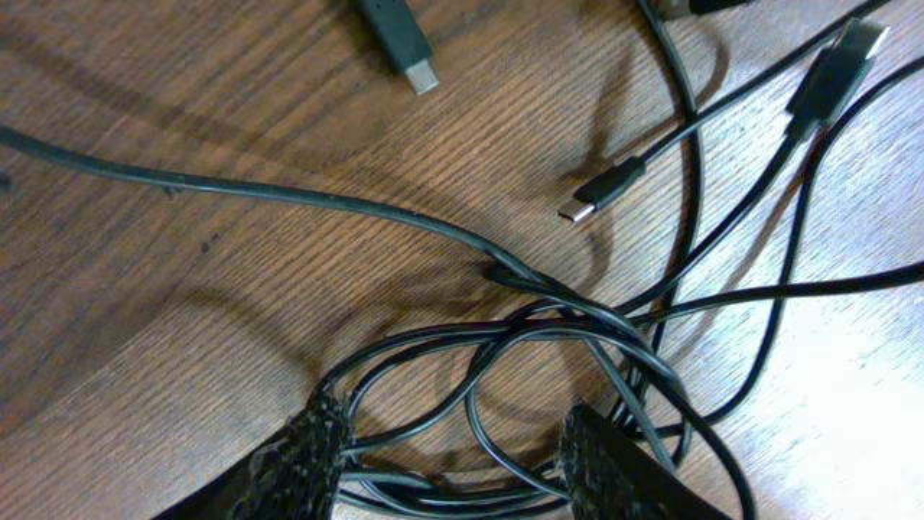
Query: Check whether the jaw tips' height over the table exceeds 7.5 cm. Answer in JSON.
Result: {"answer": false}
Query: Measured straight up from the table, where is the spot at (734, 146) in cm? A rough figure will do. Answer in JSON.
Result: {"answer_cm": 0}
